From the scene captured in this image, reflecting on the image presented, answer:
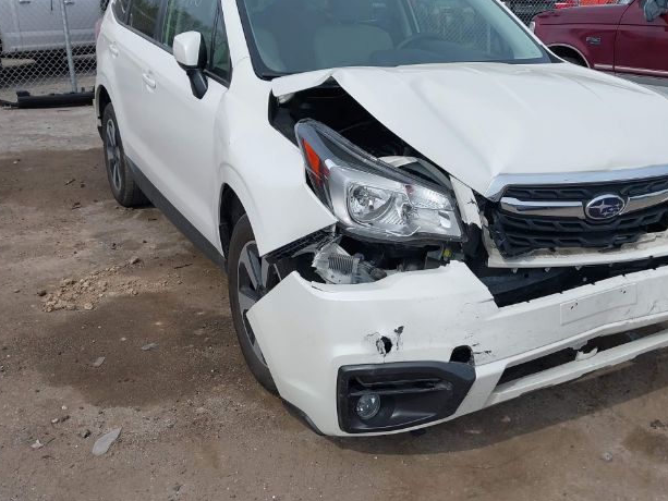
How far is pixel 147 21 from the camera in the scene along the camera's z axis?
481cm

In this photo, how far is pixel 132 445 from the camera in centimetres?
314

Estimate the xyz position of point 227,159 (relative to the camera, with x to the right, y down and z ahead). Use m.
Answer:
(-0.43, -0.37, 3.24)

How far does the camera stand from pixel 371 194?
2.64 m

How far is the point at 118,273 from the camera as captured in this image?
4811 mm

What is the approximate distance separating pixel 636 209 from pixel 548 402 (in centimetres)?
97

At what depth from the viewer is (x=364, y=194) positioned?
2.64 meters

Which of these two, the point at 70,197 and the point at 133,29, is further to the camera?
the point at 70,197

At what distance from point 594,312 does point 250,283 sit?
1353 mm

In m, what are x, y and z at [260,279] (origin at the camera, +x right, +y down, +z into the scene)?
(-0.28, 0.11, 3.10)

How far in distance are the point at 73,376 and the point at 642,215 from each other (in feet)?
8.24

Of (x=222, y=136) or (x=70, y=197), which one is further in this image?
(x=70, y=197)

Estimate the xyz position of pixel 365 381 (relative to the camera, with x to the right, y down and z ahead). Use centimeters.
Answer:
(10, 41, 255)

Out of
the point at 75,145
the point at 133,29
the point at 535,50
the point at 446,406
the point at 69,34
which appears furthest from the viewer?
the point at 69,34

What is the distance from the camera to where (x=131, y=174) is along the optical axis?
5402mm

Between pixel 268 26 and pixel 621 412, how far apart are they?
2.29m

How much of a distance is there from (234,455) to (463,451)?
86 cm

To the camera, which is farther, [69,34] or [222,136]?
[69,34]

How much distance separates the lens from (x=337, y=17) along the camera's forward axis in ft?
12.7

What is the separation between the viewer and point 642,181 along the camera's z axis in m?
2.76

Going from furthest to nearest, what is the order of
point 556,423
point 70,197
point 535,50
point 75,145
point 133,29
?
1. point 75,145
2. point 70,197
3. point 133,29
4. point 535,50
5. point 556,423

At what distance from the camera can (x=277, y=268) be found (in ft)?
9.31

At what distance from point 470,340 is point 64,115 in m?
8.25
